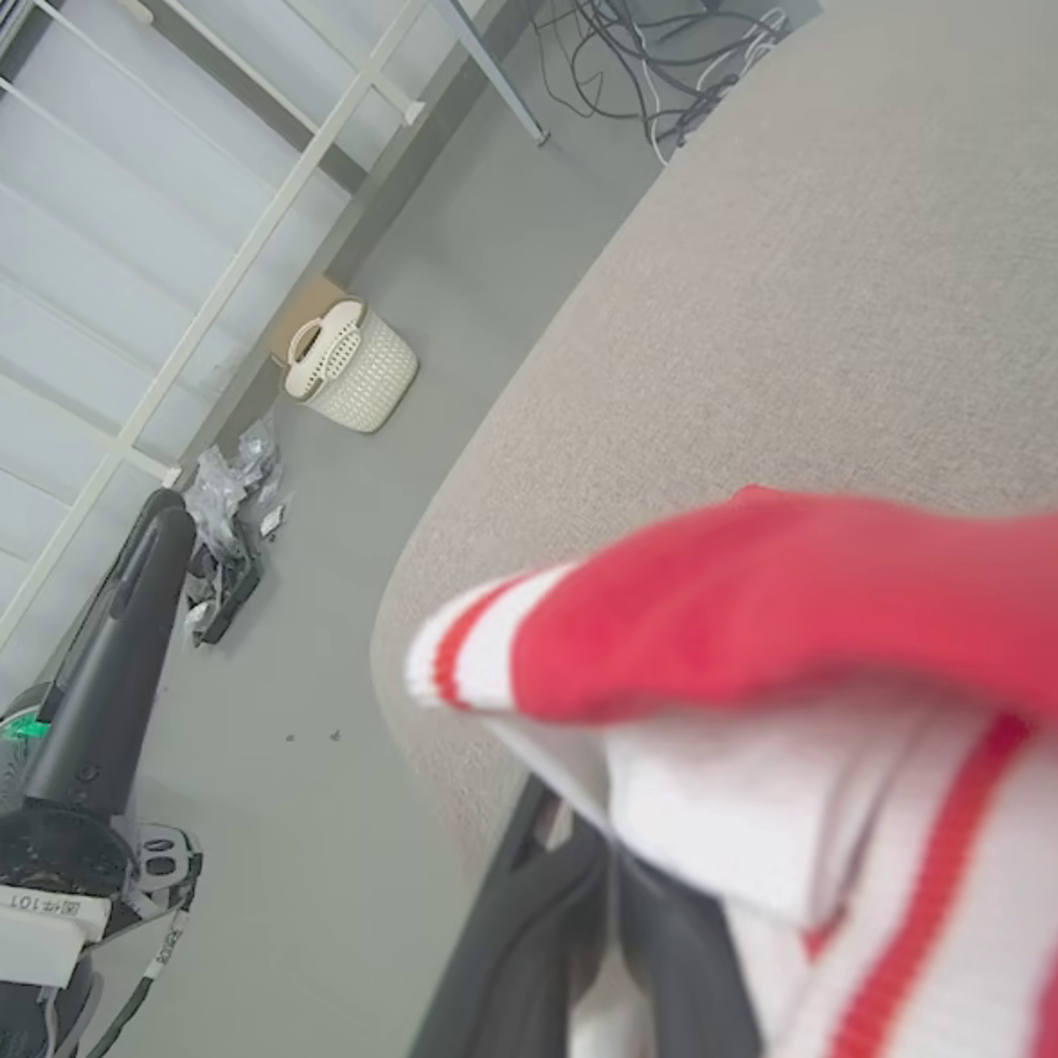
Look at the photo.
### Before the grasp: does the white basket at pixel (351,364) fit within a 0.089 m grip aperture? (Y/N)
N

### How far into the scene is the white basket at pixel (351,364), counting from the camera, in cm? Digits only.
145.4

